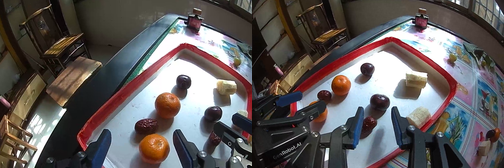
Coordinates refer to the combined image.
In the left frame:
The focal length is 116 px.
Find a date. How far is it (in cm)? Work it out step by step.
Pixel: (146, 125)
Edges: (134, 129), (158, 123)
Size in pixels = sqrt((158 - 134)^2 + (129 - 123)^2) = 25 px
Actual size ≈ 3.1 cm
Distance = focal length * actual size / size in pixels = 116 * 3.1 / 25 = 14.4 cm
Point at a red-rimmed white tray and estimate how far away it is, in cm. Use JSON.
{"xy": [115, 99], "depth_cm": 16.0}
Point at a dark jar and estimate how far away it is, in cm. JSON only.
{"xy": [195, 19], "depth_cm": 32.1}
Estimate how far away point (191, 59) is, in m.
0.241
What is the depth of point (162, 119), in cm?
16.7
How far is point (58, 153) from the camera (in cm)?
13.6
